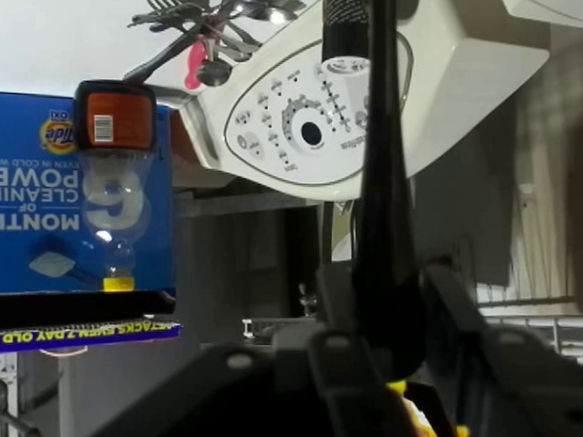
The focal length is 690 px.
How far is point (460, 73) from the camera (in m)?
0.539
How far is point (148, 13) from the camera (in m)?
0.644
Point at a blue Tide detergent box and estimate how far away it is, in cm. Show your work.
Position in the image: (50, 196)
Endpoints: (41, 96), (55, 348)
Apparent size = √((55 − 41)² + (348 − 96)²) = 252 px
True size ≈ 31.7 cm
Distance = focal length × true size / apparent size = 690 × 31.7 / 252 = 86.8 cm
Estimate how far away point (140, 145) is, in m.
0.854
